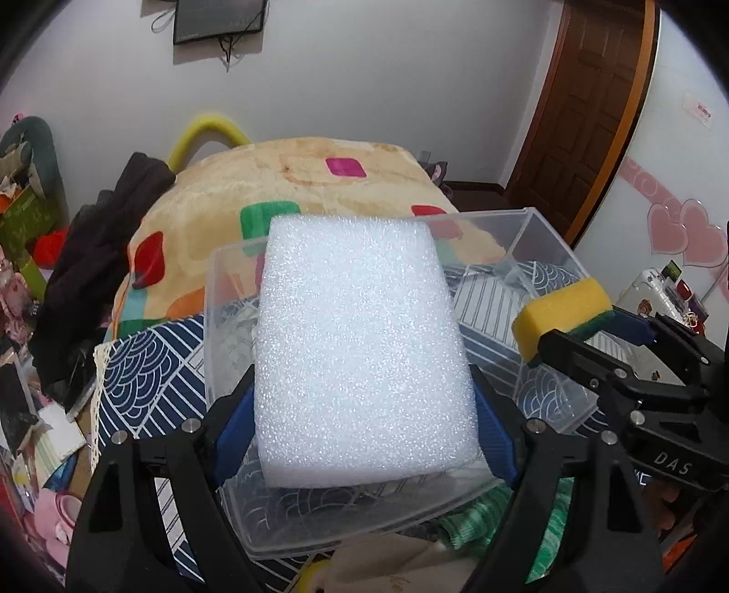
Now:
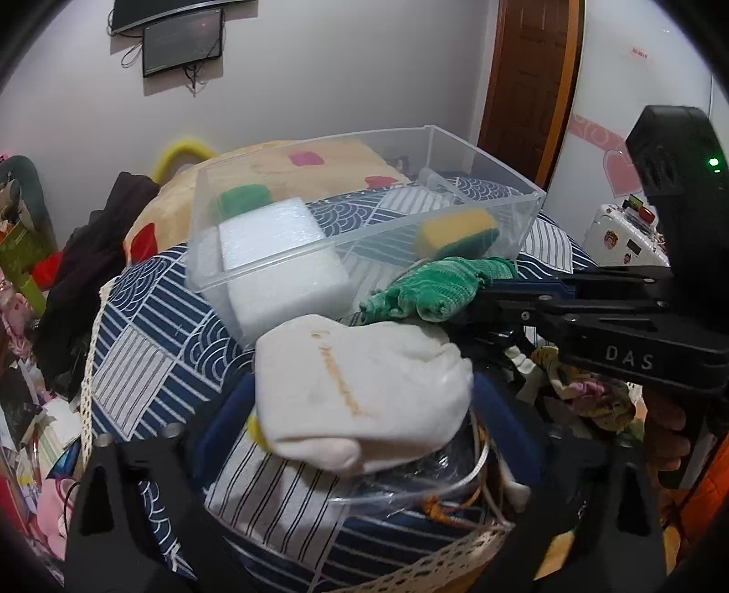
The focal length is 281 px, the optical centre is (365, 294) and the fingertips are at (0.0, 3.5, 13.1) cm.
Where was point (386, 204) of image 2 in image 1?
[461, 308]
